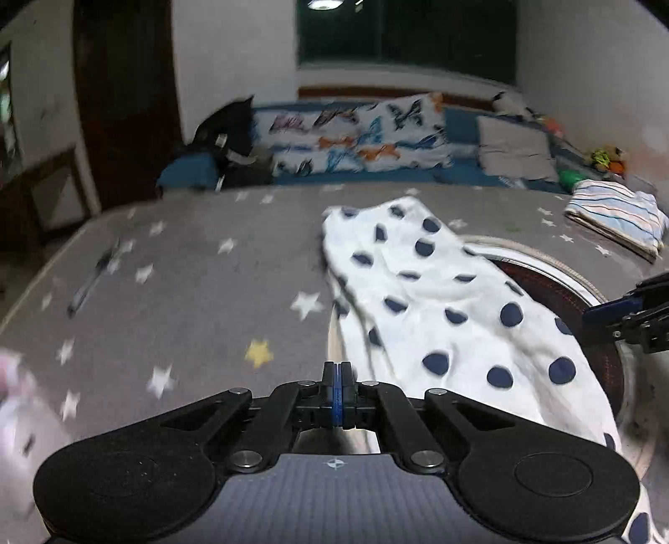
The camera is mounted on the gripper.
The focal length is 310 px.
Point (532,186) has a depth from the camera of 1.5 meters.
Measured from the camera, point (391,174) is 1.5 meters away.
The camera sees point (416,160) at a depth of 1.6 meters.
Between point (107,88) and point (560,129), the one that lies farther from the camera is point (560,129).
